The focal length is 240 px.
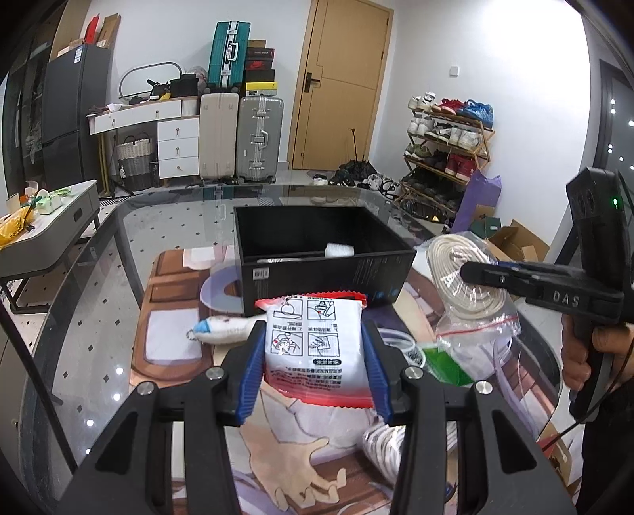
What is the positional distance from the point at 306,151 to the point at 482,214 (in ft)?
5.972

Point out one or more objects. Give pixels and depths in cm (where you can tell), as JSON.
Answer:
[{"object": "upright sachet", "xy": [315, 345], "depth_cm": 10.4}, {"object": "black box", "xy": [317, 254]}]

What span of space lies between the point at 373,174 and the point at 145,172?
2157 mm

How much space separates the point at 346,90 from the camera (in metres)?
2.061

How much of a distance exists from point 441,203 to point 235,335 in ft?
5.478

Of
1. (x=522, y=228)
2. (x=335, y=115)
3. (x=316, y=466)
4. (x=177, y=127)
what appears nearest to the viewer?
(x=316, y=466)

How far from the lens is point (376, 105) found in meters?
2.241

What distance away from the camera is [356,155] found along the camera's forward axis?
2556mm

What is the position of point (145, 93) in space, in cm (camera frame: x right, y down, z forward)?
(-144.4, -143.9, 128.7)

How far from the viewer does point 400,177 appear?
2.244 meters

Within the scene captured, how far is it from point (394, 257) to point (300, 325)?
154 millimetres

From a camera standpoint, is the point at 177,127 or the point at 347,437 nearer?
the point at 347,437

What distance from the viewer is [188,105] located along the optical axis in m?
1.368

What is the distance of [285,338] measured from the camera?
4.12 inches

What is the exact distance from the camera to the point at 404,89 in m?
1.883

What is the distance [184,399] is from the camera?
6.3 centimetres

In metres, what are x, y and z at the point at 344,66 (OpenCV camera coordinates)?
(0.289, -2.009, 1.878)

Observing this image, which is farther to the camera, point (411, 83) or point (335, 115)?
point (335, 115)
